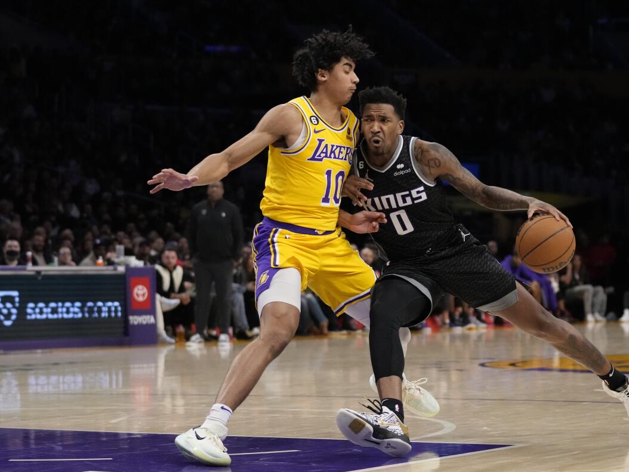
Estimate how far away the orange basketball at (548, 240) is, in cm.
506.6
